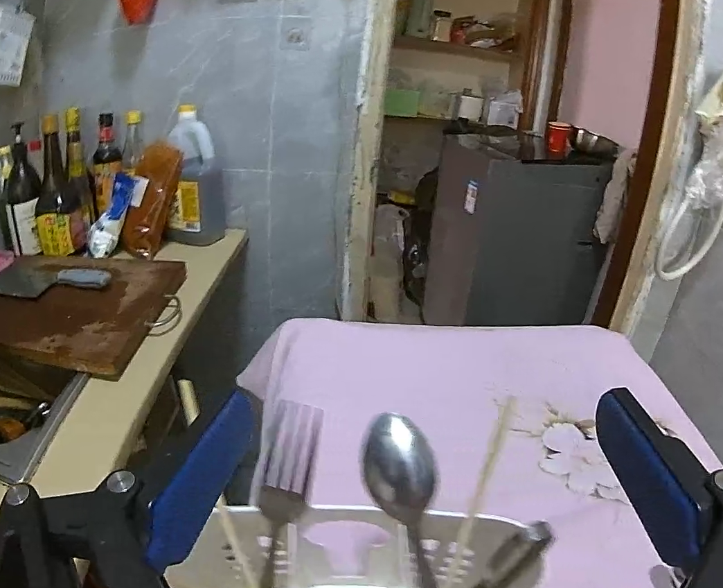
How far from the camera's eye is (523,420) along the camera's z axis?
42.2 cm

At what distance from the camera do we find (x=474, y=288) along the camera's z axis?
1322mm

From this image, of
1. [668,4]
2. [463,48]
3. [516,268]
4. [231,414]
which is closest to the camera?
[231,414]

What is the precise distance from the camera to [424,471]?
0.654 feet

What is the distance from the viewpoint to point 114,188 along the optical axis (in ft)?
2.33

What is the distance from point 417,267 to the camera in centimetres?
191.4

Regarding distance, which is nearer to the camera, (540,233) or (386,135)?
(540,233)

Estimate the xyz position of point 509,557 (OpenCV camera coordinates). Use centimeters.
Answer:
(6.8, 13.3, 17.4)

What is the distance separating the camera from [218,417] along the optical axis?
97 mm

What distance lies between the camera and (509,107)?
180.1 centimetres

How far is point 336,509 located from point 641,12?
5.200 ft

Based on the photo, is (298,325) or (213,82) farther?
(213,82)

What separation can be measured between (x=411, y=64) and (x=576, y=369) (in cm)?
185.6

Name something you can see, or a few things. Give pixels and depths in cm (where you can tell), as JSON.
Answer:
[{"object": "cleaver", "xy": [48, 281]}, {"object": "fork", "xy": [287, 453], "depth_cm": 19.3}, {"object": "spoon", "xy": [397, 462], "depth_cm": 20.2}, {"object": "wooden cutting board", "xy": [64, 314], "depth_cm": 46.8}, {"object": "pink flowered tablecloth", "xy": [466, 363], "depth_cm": 49.9}, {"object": "grey cabinet", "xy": [514, 238], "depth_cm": 124.5}]

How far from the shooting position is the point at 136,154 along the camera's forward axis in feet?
2.40

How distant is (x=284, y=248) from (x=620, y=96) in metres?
1.24

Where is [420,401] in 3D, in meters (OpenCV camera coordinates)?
(0.060, 0.115, 0.444)

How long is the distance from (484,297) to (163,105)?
42.53 inches
